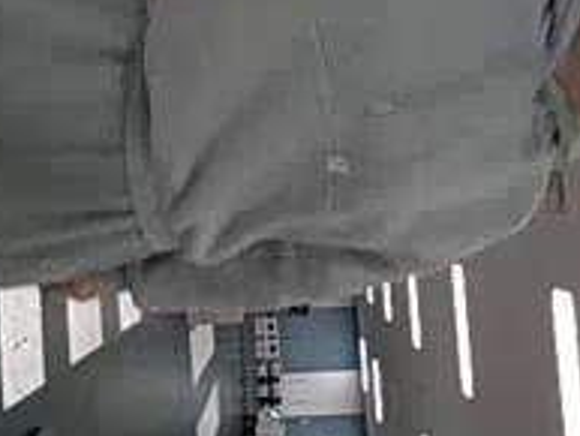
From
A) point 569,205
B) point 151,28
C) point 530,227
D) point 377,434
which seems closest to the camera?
point 151,28

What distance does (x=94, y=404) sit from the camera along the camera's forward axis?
3353 millimetres

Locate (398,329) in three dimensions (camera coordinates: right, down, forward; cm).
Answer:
(159.3, 167.1, 1022.2)

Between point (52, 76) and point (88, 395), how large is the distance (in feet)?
9.516

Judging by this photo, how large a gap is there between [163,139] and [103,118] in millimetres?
75

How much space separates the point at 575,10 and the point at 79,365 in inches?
115.52

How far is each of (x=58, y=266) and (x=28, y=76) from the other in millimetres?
234

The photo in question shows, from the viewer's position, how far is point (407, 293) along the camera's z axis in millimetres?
9343

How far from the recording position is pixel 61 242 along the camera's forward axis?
761 millimetres

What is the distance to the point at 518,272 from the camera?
489.2 centimetres

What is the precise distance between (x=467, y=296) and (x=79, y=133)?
5975 mm

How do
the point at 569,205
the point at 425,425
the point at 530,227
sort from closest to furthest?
the point at 569,205, the point at 530,227, the point at 425,425

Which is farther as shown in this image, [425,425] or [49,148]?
[425,425]

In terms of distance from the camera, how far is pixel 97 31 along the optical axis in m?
0.702

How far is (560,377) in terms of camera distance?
4.245 meters

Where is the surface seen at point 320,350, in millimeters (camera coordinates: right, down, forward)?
(598, 2869, 14568)

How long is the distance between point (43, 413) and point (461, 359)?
4.732m

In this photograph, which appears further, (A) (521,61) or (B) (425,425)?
(B) (425,425)

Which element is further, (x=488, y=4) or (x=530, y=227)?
(x=530, y=227)

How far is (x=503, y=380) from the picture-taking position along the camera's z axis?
5.473 m

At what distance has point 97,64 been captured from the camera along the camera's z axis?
0.705m

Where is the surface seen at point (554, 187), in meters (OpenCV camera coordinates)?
(1.592, -0.191, 4.165)

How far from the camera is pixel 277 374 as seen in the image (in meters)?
14.603
